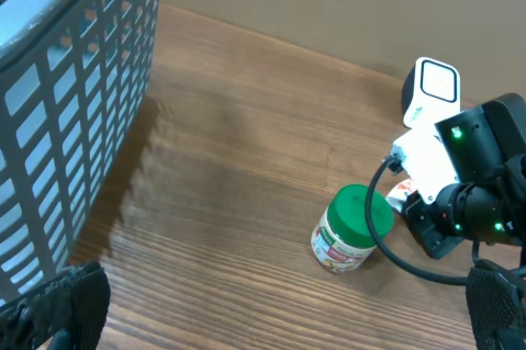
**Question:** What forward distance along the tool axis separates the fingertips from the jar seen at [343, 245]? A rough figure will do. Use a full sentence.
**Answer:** The forward distance from the fingertips along the gripper's axis to the jar seen at [343, 245] is 22 centimeters.

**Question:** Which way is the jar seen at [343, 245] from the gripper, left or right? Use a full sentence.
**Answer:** Relative to the gripper, the jar seen at [343, 245] is on the right.

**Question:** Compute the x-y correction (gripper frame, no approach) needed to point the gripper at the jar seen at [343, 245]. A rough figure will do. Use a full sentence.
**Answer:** In the gripper frame, pointing the fingers straight at the jar seen at [343, 245] calls for a shift of 5 centimeters right and 17 centimeters down.

